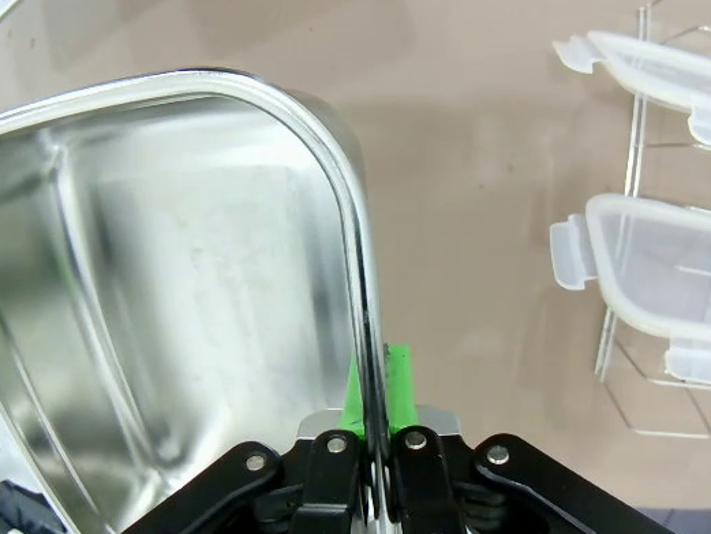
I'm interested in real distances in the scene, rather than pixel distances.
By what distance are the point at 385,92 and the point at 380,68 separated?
19mm

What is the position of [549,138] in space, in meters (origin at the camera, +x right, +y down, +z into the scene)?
(0.146, -0.097, 0.348)

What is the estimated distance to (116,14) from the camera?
0.411 meters

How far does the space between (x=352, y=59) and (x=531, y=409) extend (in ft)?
1.075

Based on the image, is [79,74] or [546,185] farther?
[79,74]

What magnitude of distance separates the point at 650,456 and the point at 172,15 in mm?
602

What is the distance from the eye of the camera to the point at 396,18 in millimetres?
354

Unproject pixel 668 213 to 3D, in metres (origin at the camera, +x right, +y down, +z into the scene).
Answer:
(0.227, -0.039, 0.310)

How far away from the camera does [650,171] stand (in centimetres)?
33.2

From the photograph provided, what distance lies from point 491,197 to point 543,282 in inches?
3.12

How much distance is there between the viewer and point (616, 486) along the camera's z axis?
396 millimetres

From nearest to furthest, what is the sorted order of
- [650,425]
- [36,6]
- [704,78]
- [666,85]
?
[666,85] → [704,78] → [650,425] → [36,6]

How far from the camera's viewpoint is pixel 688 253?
0.913 feet

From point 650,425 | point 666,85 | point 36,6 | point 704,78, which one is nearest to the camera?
point 666,85

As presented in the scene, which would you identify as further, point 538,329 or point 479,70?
point 538,329

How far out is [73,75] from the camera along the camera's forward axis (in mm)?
438

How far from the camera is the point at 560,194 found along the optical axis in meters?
0.355

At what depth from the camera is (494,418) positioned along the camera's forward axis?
1.347 ft

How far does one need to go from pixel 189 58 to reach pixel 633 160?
385 millimetres

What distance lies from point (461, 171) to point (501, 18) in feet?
0.410

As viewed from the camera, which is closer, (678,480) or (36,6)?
(678,480)

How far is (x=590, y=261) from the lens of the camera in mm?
256

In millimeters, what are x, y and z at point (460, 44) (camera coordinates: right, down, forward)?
(79, -170, 348)
